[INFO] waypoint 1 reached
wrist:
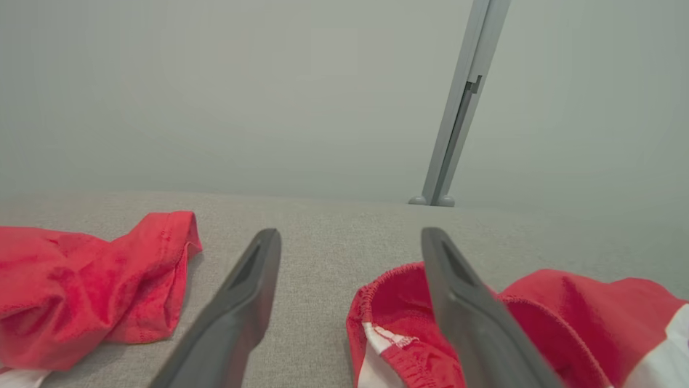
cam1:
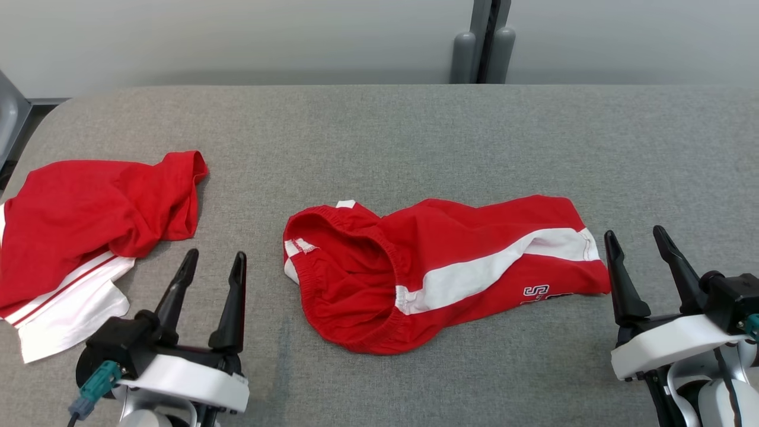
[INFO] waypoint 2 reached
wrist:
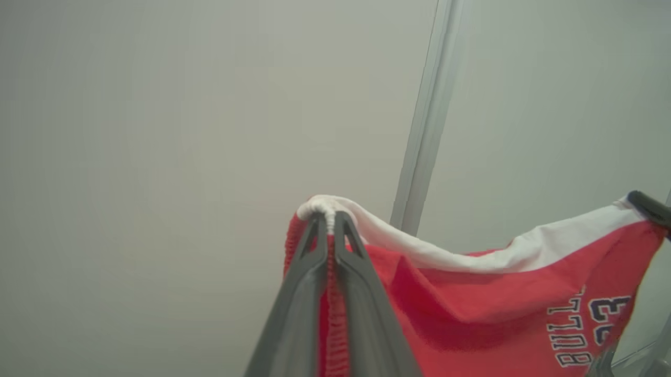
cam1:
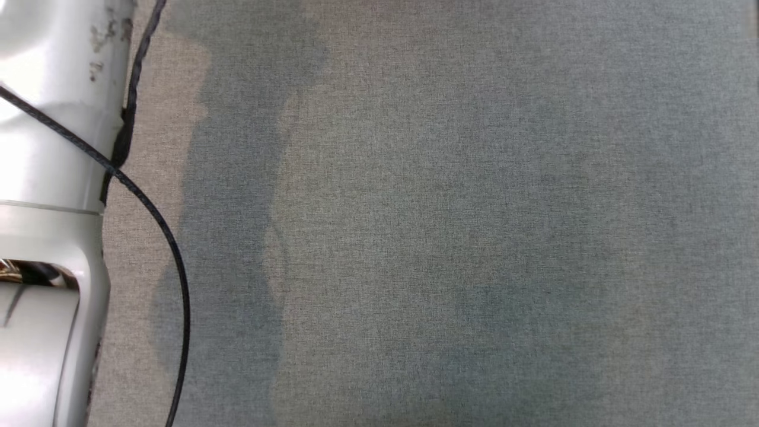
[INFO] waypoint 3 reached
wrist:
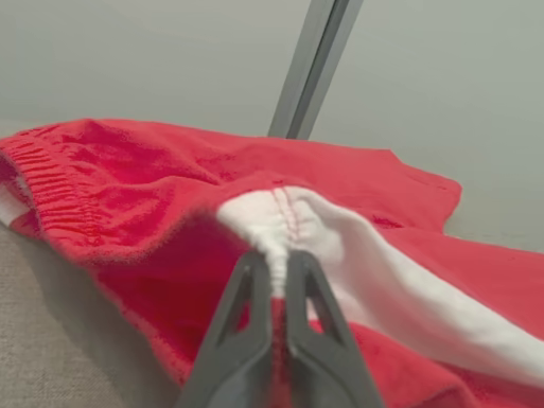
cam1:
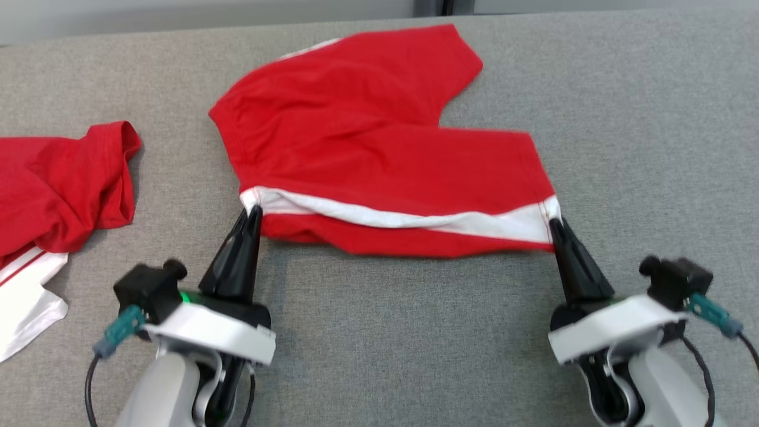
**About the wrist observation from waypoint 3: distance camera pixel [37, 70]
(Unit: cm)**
57.3 centimetres.

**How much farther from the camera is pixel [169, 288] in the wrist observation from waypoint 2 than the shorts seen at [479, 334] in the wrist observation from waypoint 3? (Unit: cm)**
22.7 centimetres.

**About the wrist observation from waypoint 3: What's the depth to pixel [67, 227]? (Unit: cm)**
18.6 centimetres.

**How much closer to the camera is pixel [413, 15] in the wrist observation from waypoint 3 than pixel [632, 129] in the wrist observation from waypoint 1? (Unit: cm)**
10.1 centimetres.

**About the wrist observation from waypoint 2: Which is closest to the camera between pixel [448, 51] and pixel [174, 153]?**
Pixel [174, 153].

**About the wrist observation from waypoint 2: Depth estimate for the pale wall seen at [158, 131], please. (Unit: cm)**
31.5 centimetres.

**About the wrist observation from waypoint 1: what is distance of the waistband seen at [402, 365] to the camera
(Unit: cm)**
19.2 centimetres.

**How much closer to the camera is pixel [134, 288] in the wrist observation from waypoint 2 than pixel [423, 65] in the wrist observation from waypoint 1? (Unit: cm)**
31.1 centimetres.

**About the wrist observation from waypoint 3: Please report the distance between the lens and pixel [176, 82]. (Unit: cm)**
62.6 centimetres.

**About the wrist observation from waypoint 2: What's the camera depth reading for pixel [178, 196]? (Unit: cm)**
34.3 centimetres.

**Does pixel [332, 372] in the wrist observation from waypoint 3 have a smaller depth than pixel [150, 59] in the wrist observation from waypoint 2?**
Yes.

